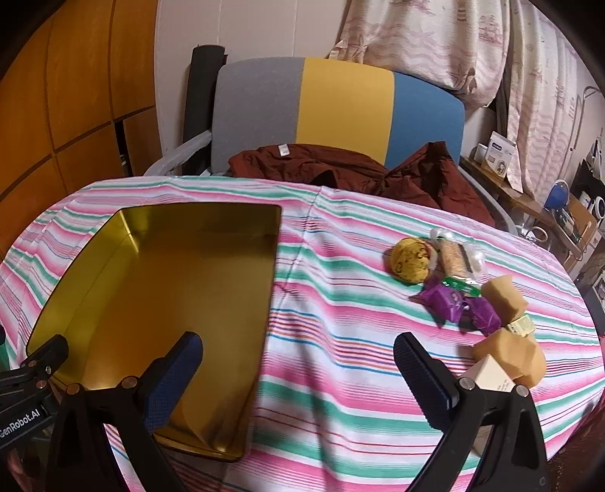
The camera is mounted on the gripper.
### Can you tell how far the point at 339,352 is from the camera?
21.2 cm

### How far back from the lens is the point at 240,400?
17.2 cm

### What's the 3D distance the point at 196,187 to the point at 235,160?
43.7 cm

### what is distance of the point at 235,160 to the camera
80.0 cm

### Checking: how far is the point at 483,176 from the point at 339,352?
119.1 cm

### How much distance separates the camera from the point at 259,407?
16.5 cm

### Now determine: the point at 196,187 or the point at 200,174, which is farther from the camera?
The point at 200,174

